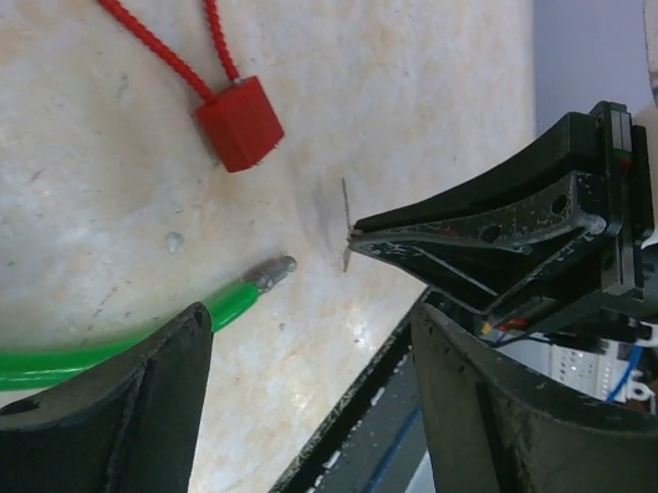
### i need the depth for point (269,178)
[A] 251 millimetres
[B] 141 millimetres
A

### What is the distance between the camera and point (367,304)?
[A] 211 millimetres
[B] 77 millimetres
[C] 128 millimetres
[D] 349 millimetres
D

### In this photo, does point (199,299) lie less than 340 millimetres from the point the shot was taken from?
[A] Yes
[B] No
A

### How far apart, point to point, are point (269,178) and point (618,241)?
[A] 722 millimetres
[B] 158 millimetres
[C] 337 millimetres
B

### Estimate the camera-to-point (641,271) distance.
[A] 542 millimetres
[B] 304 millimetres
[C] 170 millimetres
C

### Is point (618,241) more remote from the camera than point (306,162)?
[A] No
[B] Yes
A

